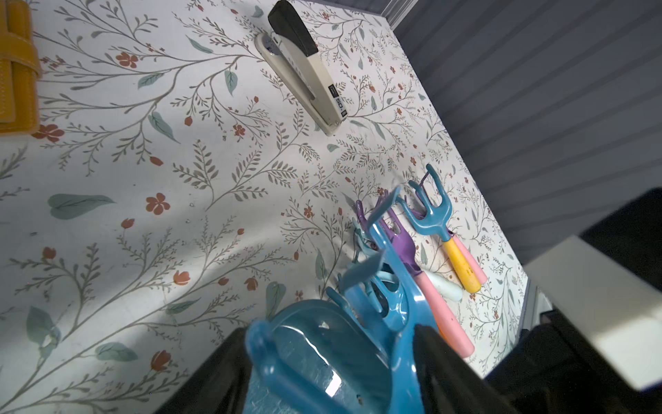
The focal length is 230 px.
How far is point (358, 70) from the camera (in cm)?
42.3
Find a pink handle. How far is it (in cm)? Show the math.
Pixel: (453, 334)
Opposite edges: (416, 276), (468, 356)
Size in the image = √((468 − 416)² + (356 − 276)²) = 95 px
True size ≈ 11.7 cm
Distance from the camera = focal length × true size ÷ size in the image = 230 × 11.7 ÷ 95 = 28.3 cm
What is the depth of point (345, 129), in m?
0.351
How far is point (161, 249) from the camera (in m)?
0.181
